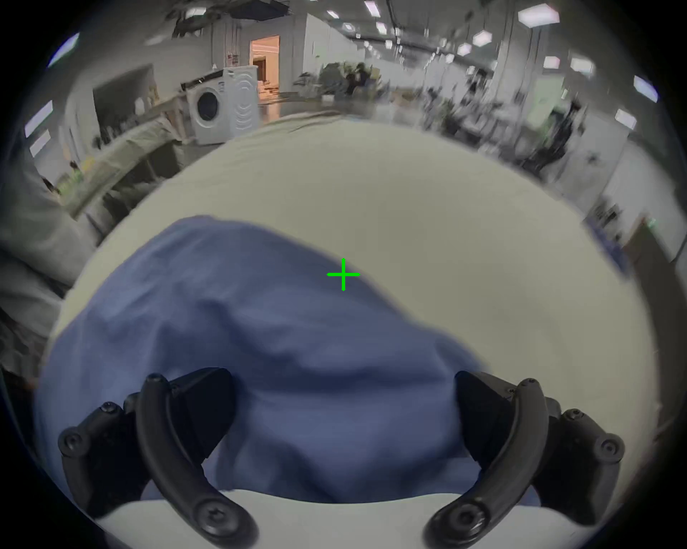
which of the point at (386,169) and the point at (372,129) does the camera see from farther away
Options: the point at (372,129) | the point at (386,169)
the point at (372,129)
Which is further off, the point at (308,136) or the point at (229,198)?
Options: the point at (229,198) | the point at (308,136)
the point at (308,136)
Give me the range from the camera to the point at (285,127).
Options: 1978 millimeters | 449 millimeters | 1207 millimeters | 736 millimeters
449 millimeters
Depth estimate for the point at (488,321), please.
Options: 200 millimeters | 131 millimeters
131 millimeters
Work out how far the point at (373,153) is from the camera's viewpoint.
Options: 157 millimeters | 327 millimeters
327 millimeters
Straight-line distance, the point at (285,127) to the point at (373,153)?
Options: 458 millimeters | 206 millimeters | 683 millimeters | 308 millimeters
308 millimeters
